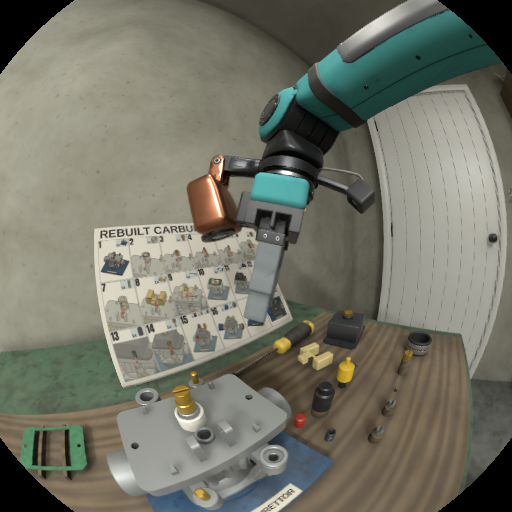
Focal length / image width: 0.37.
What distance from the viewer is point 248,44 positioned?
55.4cm

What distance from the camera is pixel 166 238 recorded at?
1.234ft

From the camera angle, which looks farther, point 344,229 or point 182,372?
point 344,229

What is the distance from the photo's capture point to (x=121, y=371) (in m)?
0.211

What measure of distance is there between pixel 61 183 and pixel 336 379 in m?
0.681

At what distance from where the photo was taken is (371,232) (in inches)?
46.69

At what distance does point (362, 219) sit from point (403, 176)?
1.492ft

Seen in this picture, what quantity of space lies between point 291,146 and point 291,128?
2.9 cm

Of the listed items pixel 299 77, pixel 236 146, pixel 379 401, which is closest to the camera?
pixel 379 401

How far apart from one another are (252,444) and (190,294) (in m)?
0.310

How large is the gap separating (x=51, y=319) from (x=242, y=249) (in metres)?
0.547

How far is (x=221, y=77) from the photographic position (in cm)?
50.0

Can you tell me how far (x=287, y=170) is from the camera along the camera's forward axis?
0.171 meters

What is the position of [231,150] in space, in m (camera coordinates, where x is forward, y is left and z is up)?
(0.569, 0.083, 0.358)

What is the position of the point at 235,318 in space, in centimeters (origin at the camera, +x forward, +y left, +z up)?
(38.5, 4.3, -13.2)

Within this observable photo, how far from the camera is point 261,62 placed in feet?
2.045

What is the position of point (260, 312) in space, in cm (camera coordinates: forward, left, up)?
(16.8, -0.4, -5.2)

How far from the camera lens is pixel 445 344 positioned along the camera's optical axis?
0.209m

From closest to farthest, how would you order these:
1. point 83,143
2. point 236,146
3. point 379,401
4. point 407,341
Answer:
point 379,401
point 407,341
point 83,143
point 236,146

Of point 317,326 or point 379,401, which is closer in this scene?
point 379,401

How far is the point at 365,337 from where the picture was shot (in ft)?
1.064

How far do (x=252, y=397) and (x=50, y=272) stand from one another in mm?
497

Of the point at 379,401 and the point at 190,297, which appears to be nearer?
the point at 379,401
